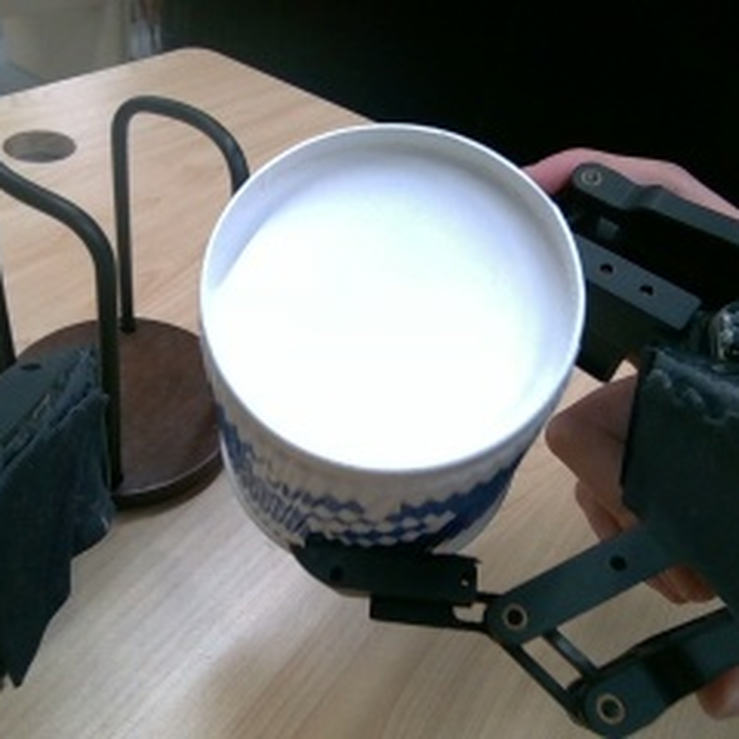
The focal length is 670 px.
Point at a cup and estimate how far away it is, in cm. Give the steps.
Position in the image: (392, 287)
Opposite edges: (204, 337), (577, 337)
Size in the image = 577 - 204 = 373 px
Real size ≈ 5.6 cm
Depth = focal length * real size / size in the image = 670 * 5.6 / 373 = 10.1 cm
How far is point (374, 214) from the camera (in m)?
0.111
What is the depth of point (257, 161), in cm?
49.9
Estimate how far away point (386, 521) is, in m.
0.119
